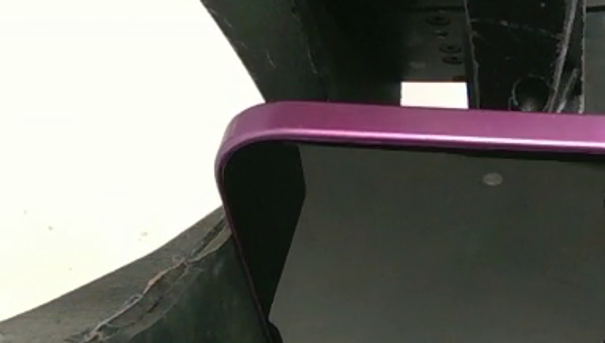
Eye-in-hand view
The depth offset of point (x=251, y=94) relative to point (x=126, y=292) is 12.6 inches.
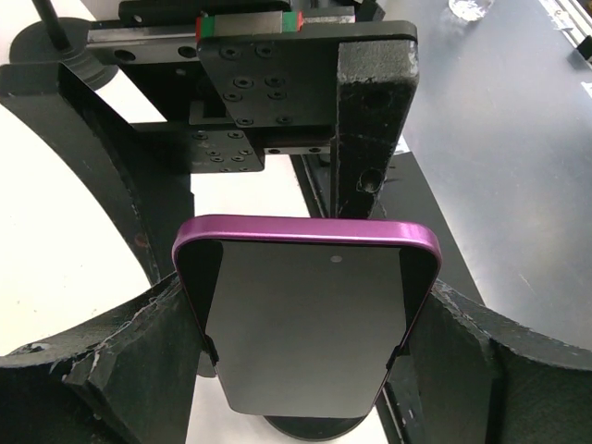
The depth offset of point (x=106, y=257) relative to point (x=102, y=18) is 9.7 inches.
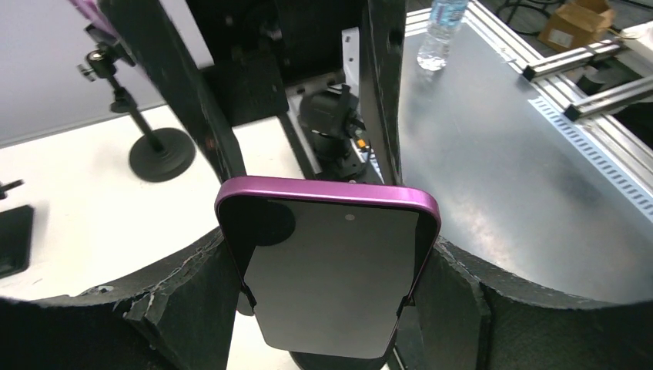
The depth offset of point (x=149, y=163) relative to point (x=239, y=36) is 15.2 inches.
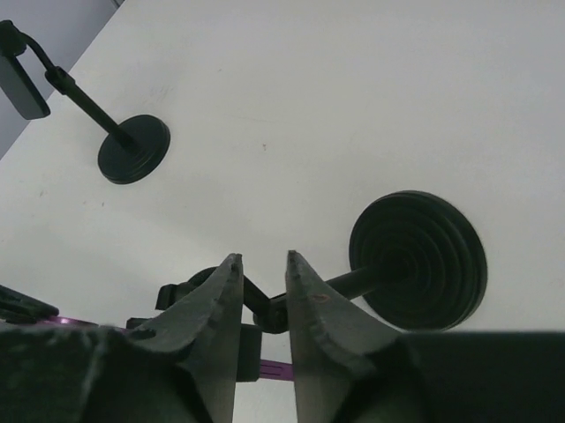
The depth offset of point (x=27, y=198) relative to point (x=122, y=319) is 6.2 inches.
